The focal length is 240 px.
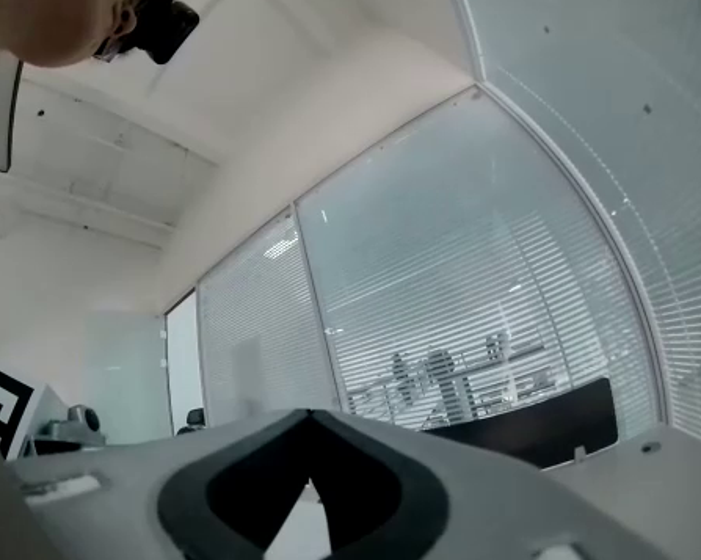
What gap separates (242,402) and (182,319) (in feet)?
3.832

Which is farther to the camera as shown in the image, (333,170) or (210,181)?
(210,181)

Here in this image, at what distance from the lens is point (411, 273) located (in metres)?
0.948

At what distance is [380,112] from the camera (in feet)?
3.924

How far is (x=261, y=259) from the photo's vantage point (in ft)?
4.628

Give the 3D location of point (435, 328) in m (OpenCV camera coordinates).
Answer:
(0.317, 0.178, 0.863)

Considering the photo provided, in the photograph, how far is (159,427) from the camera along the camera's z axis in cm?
156.7

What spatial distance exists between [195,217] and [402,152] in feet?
6.702

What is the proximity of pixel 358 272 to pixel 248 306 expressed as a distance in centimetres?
76.6

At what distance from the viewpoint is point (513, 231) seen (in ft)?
2.601

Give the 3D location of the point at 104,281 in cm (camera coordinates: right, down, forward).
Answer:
(-250.7, -0.8, 166.2)

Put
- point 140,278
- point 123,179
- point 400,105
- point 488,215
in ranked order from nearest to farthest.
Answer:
1. point 488,215
2. point 400,105
3. point 123,179
4. point 140,278

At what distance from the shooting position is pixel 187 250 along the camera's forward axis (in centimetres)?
197.1

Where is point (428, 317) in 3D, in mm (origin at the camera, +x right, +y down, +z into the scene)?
(297, 140, 883)

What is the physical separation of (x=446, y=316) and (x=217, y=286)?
154.7 centimetres

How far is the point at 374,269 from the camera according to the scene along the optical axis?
1.032m

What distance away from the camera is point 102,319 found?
1528 millimetres

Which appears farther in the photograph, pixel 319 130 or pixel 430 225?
pixel 319 130

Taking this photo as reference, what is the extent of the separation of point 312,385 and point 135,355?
6.595 ft

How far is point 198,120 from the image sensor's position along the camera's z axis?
1643mm

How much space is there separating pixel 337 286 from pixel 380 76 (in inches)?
53.13

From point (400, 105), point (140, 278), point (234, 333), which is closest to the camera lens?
point (400, 105)

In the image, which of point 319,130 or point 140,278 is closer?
point 319,130
